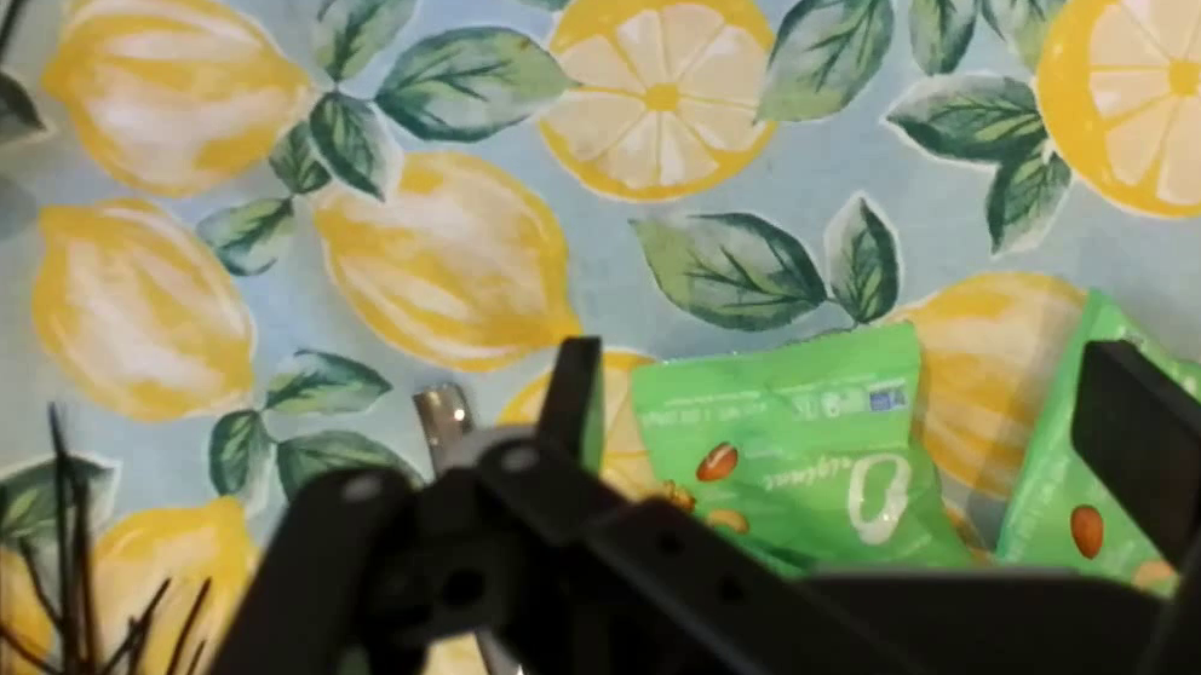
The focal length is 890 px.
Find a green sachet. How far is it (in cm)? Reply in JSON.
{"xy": [786, 457], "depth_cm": 25.4}
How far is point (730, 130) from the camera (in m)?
0.28
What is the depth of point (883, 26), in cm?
27.5
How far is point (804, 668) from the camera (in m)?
0.07
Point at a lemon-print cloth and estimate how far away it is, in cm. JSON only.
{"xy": [463, 94], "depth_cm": 28.4}
